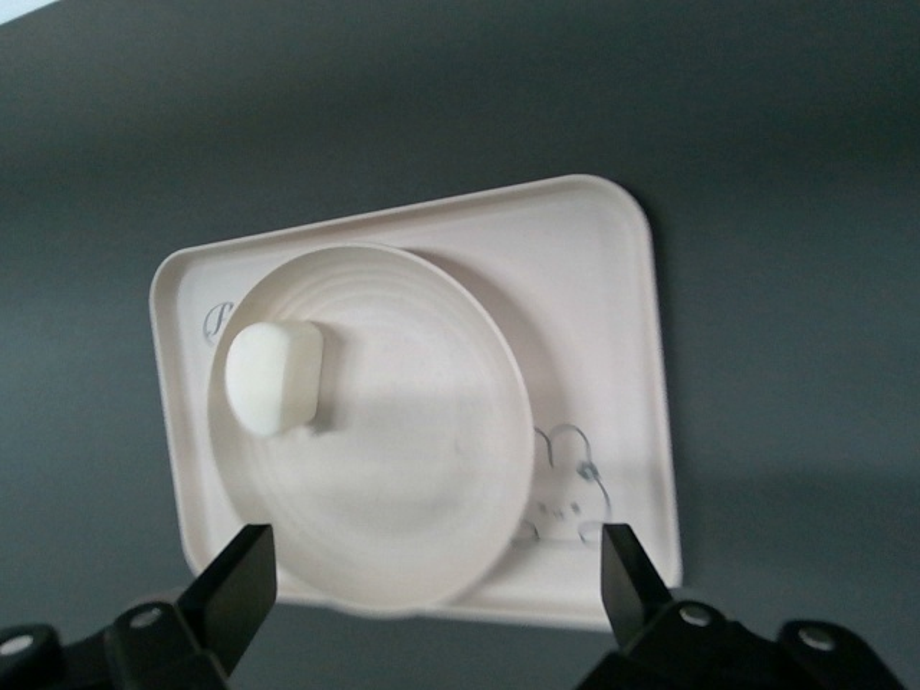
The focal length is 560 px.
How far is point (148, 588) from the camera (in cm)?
38.9
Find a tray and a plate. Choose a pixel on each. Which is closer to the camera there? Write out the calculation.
Tray: at (551, 255), depth ≈ 27.8 cm
Plate: at (391, 496), depth ≈ 31.6 cm
Depths: 27.8 < 31.6
Closer to the camera: tray
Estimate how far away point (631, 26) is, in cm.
26.0
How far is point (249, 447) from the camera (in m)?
0.345
